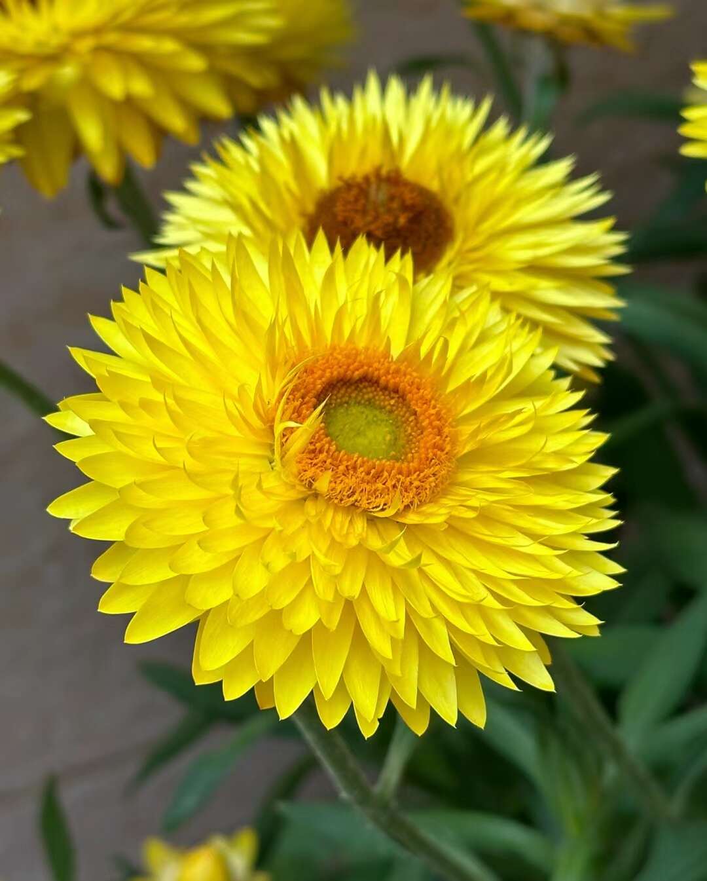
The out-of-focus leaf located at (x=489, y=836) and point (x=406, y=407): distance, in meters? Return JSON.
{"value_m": 0.095}
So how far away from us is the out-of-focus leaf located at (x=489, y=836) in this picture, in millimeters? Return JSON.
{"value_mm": 222}
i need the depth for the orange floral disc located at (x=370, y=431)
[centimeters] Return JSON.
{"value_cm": 16.0}
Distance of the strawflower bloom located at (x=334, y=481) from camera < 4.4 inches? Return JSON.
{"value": false}
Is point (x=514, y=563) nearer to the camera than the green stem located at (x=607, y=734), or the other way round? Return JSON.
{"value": "point (x=514, y=563)"}
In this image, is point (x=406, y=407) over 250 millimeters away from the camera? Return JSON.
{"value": false}
